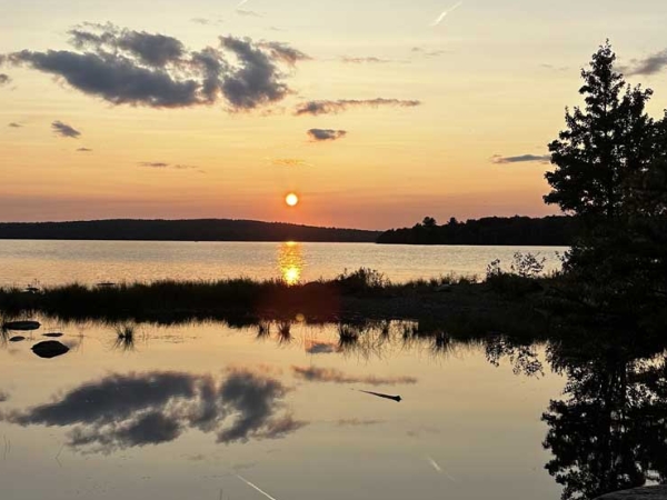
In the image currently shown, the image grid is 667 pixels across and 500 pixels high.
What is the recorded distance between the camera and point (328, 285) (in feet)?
119

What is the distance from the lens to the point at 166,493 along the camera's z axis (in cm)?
885

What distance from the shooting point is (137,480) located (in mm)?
9276

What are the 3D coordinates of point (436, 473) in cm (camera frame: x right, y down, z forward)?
(134, 292, 994)

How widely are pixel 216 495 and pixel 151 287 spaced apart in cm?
2545

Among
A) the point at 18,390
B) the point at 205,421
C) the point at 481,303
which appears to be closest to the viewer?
the point at 205,421

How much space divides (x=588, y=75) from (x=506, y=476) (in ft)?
89.6

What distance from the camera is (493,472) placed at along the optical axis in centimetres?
1009

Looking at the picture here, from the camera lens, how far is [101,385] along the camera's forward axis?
1528 cm

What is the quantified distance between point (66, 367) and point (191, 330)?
831cm

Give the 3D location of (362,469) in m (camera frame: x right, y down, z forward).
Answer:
(0.38, 2.89, 9.98)

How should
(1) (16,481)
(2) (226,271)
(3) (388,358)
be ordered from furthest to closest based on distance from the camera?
(2) (226,271), (3) (388,358), (1) (16,481)

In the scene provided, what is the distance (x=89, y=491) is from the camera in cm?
884

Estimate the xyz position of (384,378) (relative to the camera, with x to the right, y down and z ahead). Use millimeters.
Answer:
(1135, 2893, 17122)

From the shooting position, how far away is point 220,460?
10.2 m

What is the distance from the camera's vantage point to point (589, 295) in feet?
21.1

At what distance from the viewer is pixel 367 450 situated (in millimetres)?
10833

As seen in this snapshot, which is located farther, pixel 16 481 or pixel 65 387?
pixel 65 387

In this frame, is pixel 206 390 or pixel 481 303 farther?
pixel 481 303

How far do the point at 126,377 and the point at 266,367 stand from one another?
3481 mm

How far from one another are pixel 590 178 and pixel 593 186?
386mm

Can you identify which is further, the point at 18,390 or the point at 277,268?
the point at 277,268

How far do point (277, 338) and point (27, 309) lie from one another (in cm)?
1265
